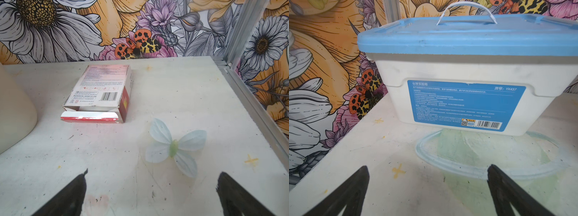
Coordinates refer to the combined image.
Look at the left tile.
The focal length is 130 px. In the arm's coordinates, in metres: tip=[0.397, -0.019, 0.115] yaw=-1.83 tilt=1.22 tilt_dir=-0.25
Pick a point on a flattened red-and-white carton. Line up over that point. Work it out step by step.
Flattened red-and-white carton: pixel (99, 92)
Going straight down, the gripper lands at: (153, 205)
Gap right in the image: about -0.103 m
Gap up in the image: about 0.162 m
Image right, in the arm's axes = (cos(yaw), sin(yaw)) = (cos(-1.83), sin(-1.83)) = (-0.256, -0.967)
Image up, in the arm's axes = (-sin(yaw), cos(yaw)) = (0.967, -0.256)
Move = gap right * image right + gap up * image up = -0.103 * (-0.256, -0.967) + 0.162 * (0.967, -0.256) = (0.183, 0.058) m
Target = tip + move = (0.397, -0.019) + (0.183, 0.058) = (0.580, 0.039) m
Distance to move = sqrt(0.183^2 + 0.058^2) = 0.192 m
Lined up before the move (within 0.02 m)? 0.192 >= 0.02, so no
